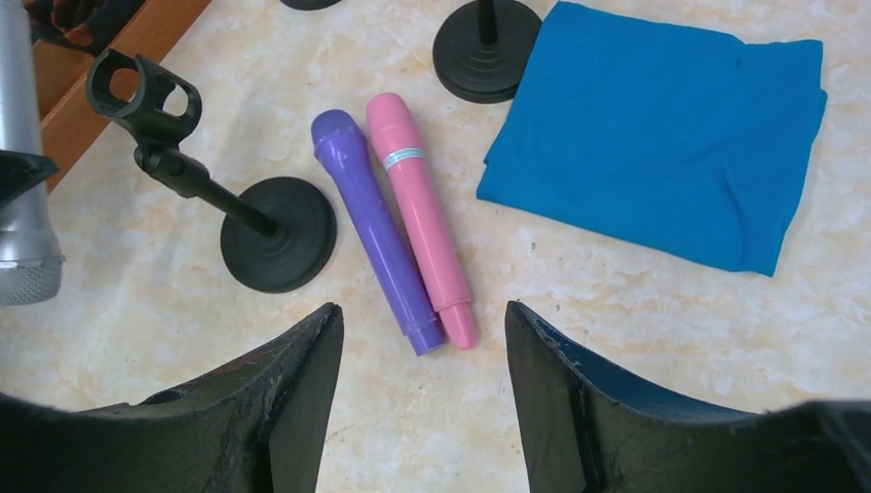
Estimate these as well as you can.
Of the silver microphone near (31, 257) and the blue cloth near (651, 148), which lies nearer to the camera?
the silver microphone
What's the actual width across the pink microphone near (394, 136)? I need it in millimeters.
33mm
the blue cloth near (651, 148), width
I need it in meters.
0.233m
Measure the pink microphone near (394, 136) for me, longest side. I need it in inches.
9.2in
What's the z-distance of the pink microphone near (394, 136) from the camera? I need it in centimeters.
38.6cm
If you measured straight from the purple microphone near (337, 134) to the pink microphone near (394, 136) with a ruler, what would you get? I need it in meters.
0.051m
